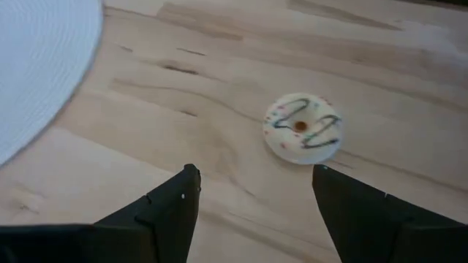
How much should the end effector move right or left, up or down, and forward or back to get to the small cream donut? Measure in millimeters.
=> 29 right, 4 up, 36 forward
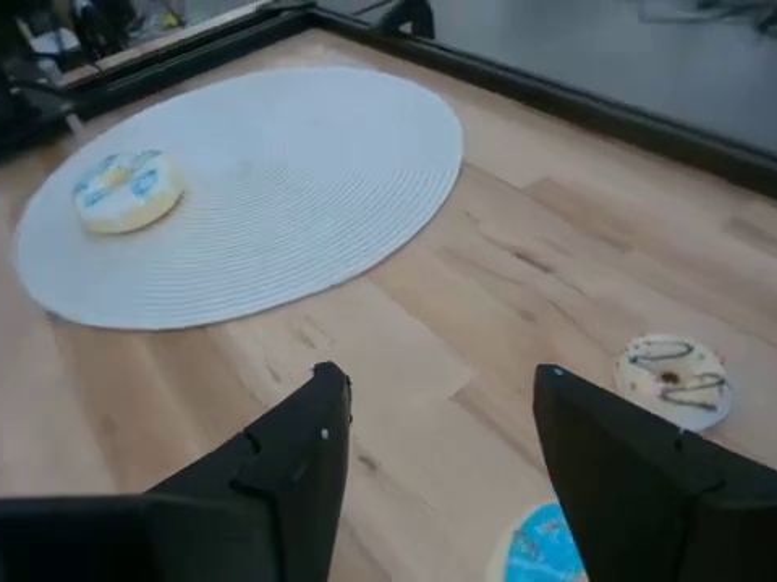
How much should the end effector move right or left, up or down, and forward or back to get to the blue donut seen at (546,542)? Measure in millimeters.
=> 42 right, 89 down, 44 forward
